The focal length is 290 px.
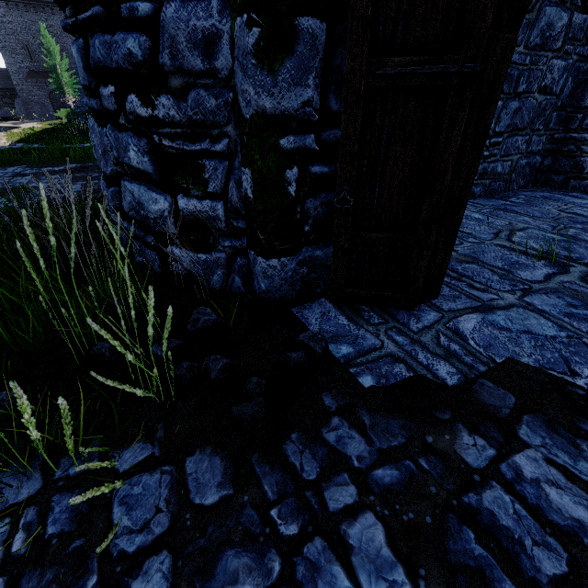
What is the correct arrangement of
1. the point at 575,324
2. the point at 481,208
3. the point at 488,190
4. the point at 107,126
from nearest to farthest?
1. the point at 575,324
2. the point at 107,126
3. the point at 481,208
4. the point at 488,190

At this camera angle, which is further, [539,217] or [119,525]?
[539,217]

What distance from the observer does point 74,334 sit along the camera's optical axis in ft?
7.79

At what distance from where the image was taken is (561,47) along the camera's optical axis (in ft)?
17.8

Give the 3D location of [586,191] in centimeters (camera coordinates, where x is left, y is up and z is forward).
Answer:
(-661, 231, 664)

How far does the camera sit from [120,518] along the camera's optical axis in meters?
1.40

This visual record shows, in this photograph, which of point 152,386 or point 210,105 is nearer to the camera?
point 152,386

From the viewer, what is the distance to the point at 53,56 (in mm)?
39000

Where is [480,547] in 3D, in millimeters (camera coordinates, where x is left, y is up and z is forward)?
(-825, -1117, 1298)

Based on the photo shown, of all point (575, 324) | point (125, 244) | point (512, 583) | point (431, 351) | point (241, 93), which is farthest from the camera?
point (125, 244)

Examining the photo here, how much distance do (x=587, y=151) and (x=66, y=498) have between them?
32.7 feet

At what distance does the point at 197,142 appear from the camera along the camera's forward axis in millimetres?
2600

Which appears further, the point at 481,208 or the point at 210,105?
the point at 481,208

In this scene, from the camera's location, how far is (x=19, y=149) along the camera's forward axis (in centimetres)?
1225

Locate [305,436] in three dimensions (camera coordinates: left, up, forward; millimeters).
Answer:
(-68, -845, 1739)

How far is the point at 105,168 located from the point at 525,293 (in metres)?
4.81

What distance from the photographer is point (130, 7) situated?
229cm

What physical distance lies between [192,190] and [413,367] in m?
2.46

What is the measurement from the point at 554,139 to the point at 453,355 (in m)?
7.49

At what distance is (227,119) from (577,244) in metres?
4.94

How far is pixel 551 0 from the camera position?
4.78 meters

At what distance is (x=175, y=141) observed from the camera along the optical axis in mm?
2637

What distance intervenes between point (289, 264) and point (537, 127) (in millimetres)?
7090
